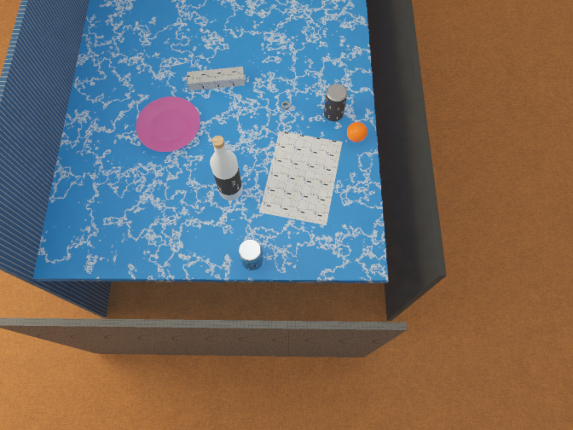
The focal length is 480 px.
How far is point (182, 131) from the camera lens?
157.8 centimetres

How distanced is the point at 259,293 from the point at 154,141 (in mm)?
801

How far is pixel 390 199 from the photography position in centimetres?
189.1

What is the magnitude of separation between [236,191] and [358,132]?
0.43 m

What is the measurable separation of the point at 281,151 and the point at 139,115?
0.50 m

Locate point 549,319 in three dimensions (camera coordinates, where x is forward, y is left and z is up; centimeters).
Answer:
(197.0, -105.9, -42.1)

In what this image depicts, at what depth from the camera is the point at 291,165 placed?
5.031 ft

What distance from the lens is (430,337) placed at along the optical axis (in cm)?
194.4

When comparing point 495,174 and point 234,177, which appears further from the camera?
point 495,174

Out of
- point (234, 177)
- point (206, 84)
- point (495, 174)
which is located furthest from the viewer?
point (495, 174)

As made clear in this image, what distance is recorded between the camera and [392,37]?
73.21 inches

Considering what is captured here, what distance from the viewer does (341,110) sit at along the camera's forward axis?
1.54 m

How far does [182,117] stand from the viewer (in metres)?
1.60

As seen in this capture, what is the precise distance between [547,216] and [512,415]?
85.8 centimetres

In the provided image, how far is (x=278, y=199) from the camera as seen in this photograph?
1489mm

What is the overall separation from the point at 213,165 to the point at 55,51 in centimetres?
72.6

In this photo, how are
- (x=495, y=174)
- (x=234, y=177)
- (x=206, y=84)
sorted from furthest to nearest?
1. (x=495, y=174)
2. (x=206, y=84)
3. (x=234, y=177)

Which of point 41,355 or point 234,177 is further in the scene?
point 41,355

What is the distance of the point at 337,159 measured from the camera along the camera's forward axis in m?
1.54

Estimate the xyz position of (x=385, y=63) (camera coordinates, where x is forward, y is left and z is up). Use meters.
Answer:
(1.989, -0.409, 0.626)

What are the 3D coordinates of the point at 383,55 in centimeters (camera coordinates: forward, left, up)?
(204.2, -40.9, 68.0)

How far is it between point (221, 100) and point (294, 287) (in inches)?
33.27
